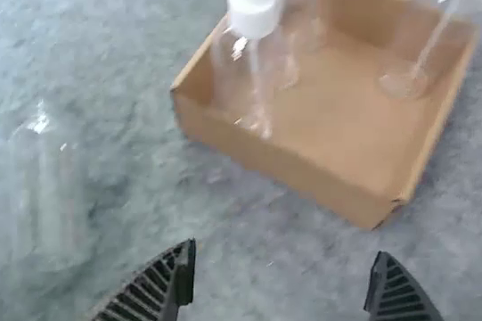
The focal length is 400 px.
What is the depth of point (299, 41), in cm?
35.5
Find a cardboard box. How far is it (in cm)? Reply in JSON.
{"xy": [350, 146], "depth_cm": 32.1}
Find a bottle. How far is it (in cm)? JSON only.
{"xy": [404, 63], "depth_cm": 34.2}
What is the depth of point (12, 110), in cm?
32.6
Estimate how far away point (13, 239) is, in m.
0.279
